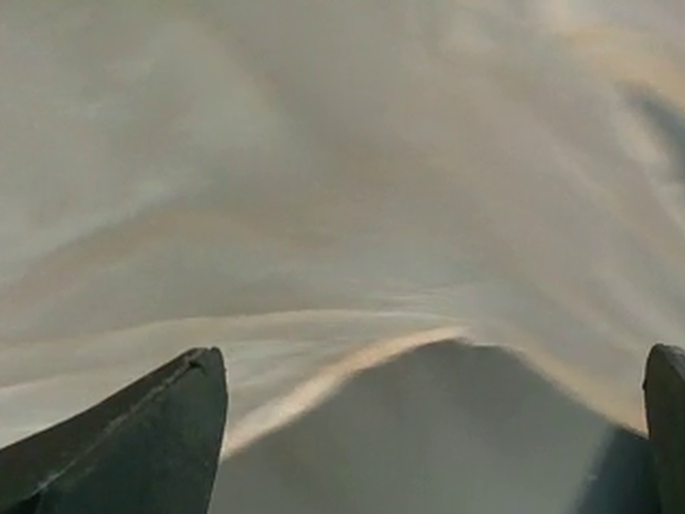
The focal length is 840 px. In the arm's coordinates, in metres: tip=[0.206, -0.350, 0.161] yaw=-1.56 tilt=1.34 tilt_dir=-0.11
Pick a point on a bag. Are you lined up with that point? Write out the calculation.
Bag: at (314, 131)
Spot straight below the gripper: (237, 493)
Gap right in the picture ≈ 0.013 m
Gap up in the picture ≈ 0.135 m
Picture right, in the arm's axes = (cos(yaw), sin(yaw)) = (cos(-1.56), sin(-1.56)) = (0.011, -1.000)
Picture up, in the arm's axes = (-sin(yaw), cos(yaw)) = (1.000, 0.011)
Move = gap right * picture right + gap up * picture up = 0.013 * (0.011, -1.000) + 0.135 * (1.000, 0.011) = (0.135, -0.012) m
Goal = tip + move = (0.206, -0.350) + (0.135, -0.012) = (0.341, -0.362) m
Distance to move = sqrt(0.135^2 + (-0.012)^2) = 0.136 m
Lined up (within 0.02 m)? 0.136 >= 0.02, so no
